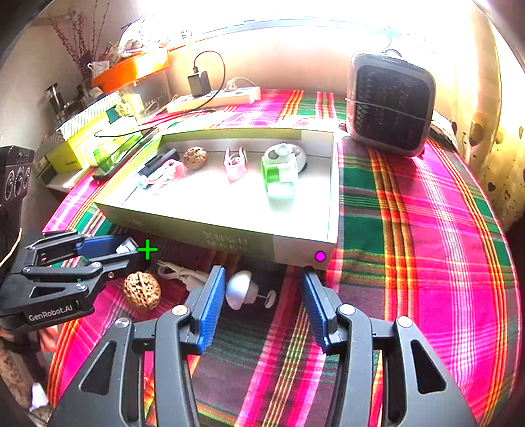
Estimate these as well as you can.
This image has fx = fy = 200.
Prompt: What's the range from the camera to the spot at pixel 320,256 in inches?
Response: 4.8

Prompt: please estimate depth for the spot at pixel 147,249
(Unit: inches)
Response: 6.5

